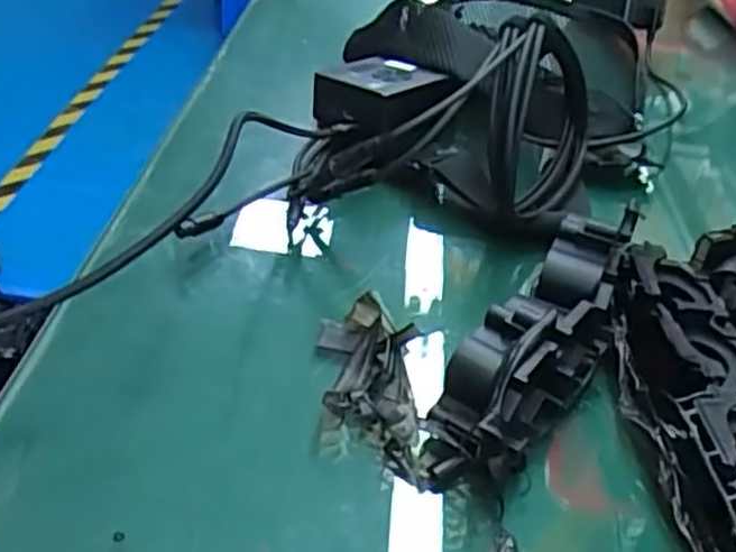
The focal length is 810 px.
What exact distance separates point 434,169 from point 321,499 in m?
0.268

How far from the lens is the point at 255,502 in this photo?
1.159 ft

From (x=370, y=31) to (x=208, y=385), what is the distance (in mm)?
422

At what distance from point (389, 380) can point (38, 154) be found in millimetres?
1695

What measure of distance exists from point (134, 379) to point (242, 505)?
0.299 feet

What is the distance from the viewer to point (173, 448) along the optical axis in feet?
1.232

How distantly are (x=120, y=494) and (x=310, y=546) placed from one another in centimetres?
8.7

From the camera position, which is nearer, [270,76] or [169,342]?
[169,342]

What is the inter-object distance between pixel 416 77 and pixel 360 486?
1.062 feet

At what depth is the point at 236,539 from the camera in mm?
341

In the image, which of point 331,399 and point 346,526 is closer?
point 346,526

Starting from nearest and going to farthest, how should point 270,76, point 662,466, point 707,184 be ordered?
point 662,466 → point 270,76 → point 707,184

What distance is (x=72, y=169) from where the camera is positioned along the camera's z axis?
198.0 centimetres

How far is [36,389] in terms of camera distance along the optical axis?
0.390m

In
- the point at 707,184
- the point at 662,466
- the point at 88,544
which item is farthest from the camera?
the point at 707,184

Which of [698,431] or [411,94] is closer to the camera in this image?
[698,431]

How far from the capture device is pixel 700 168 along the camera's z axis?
1279mm

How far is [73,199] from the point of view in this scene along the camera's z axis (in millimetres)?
1955

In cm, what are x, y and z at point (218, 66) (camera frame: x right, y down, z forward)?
(-13.1, -18.4, 71.7)

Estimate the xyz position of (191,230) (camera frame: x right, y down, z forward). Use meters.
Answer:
(-0.105, -0.027, 0.486)

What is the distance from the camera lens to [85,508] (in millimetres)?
351

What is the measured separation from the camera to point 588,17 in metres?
0.748

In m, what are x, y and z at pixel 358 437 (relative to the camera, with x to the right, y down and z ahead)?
(-0.005, 0.079, 0.398)
